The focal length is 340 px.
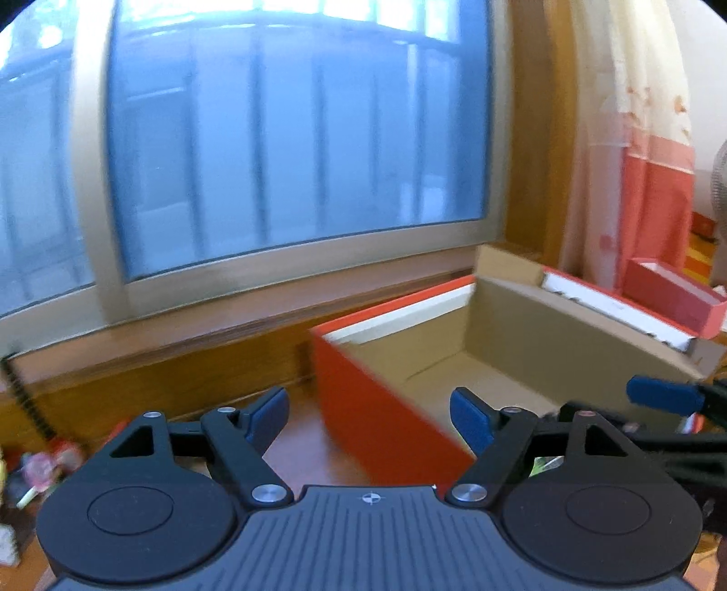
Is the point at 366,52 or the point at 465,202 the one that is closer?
the point at 366,52

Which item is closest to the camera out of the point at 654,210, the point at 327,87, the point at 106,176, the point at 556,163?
the point at 106,176

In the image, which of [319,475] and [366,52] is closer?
[319,475]

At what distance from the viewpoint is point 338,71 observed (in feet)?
1.37

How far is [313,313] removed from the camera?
15.97 inches

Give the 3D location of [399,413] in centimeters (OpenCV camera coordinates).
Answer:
(2.0, 7.3, 23.5)

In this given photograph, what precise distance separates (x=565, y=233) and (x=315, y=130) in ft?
1.84

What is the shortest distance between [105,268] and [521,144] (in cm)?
74.7

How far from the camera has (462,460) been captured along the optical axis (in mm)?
190

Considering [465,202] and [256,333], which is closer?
[256,333]

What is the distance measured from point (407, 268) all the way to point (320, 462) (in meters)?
0.32

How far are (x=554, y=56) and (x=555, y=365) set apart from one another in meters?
0.58

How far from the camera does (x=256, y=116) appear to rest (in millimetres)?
389

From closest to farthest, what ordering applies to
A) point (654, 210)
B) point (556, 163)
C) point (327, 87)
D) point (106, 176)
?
1. point (106, 176)
2. point (327, 87)
3. point (556, 163)
4. point (654, 210)

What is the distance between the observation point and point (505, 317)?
420 millimetres

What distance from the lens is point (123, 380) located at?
293 mm

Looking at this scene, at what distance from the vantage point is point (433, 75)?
49.2cm

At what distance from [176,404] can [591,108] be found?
88.8 centimetres

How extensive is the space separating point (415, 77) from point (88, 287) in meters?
0.60

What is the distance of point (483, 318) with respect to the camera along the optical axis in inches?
17.65

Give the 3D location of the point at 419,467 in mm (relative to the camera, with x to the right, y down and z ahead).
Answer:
(36, 116, 233)

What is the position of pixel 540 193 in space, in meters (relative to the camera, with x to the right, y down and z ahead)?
(0.341, -0.236, 0.596)

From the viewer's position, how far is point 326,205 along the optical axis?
1.640 feet
